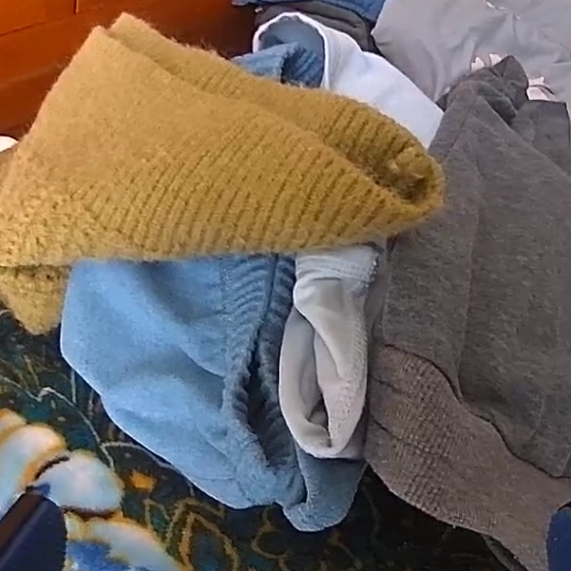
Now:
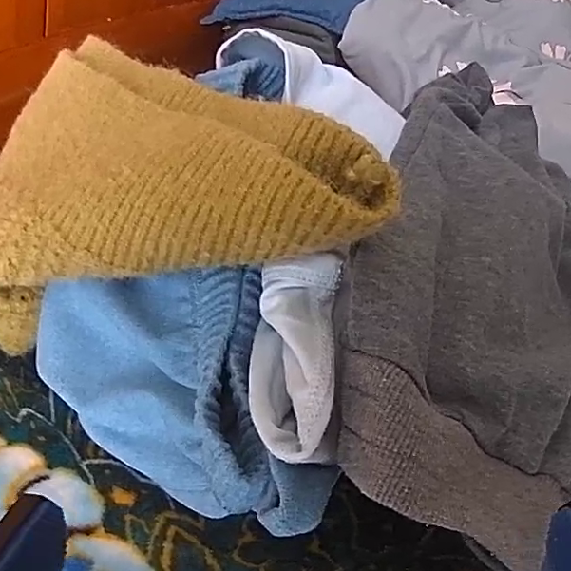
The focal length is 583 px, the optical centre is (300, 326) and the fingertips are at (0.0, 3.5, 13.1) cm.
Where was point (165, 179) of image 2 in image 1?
[202, 162]
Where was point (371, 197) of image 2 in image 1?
[413, 191]
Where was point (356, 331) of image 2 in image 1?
[391, 326]
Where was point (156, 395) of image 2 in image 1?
[182, 381]
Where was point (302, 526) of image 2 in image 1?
[328, 522]
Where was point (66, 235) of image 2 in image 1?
[96, 215]
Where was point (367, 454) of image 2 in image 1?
[397, 452]
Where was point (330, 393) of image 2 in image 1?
[362, 388]
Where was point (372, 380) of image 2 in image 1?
[406, 377]
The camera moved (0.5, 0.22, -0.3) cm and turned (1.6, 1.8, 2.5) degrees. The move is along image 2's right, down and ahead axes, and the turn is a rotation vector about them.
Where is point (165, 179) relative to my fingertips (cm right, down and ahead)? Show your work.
Match in image 1: (202, 162)
Lens distortion: too large to triangulate
Estimated depth ≈ 18.2 cm
Right of the camera ≈ -4.4 cm
Down from the camera ≈ -4.8 cm
From the fingertips = (right, down, depth) - fingertips = (-4.4, -4.8, 18.2) - (0.0, 3.5, 13.1) = (-4.4, -8.3, 5.1) cm
Between the fingers? no
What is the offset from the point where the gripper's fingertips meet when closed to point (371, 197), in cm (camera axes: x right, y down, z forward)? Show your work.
Match in image 1: (413, 191)
Lens distortion: too large to triangulate
Estimated depth ≈ 16.4 cm
Right of the camera = (x - centre x) * depth / focal length = (371 - 300) * 16.4 / 583 = 2.0 cm
Down from the camera = (y - centre y) * depth / focal length = (197 - 326) * 16.4 / 583 = -3.6 cm
From the fingertips = (right, down, depth) - fingertips = (2.0, -3.6, 16.4) - (0.0, 3.5, 13.1) = (2.0, -7.1, 3.3) cm
Between the fingers? no
